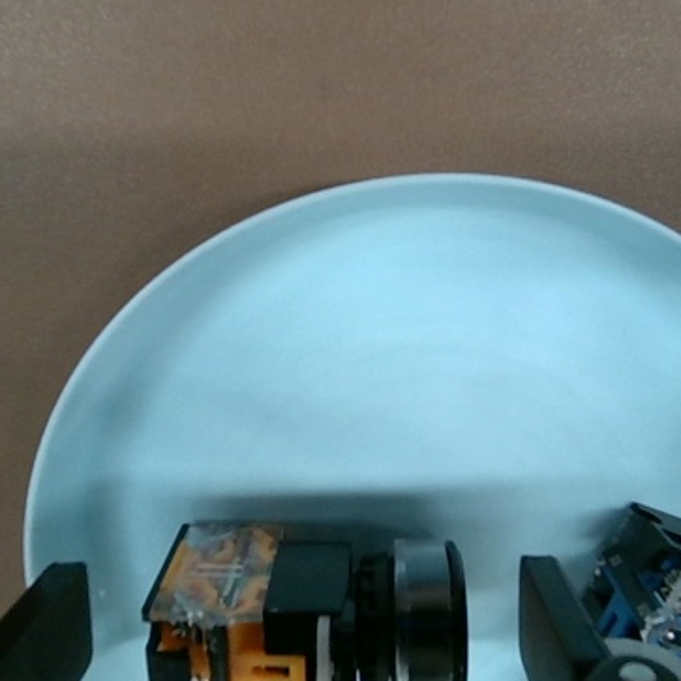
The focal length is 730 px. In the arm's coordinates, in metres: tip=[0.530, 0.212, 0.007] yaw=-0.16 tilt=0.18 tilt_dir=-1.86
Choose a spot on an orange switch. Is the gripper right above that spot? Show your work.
Orange switch: pixel (304, 625)
Spot straight below the gripper: (309, 573)
Gap right in the image ≈ 0.001 m
Gap up in the image ≈ 0.002 m
Image right, in the arm's axes = (cos(yaw), sin(yaw)) = (cos(-0.16), sin(-0.16)) = (0.987, -0.159)
Image up, in the arm's axes = (-sin(yaw), cos(yaw)) = (0.159, 0.987)
Move = gap right × image right + gap up × image up = 0.001 × (0.987, -0.159) + 0.002 × (0.159, 0.987) = (0.001, 0.002) m
Goal = tip + move = (0.530, 0.212) + (0.001, 0.002) = (0.531, 0.214) m
Distance to move = √(0.001² + 0.002²) = 0.002 m
Lined up (within 0.02 m)? 0.002 < 0.02, so yes
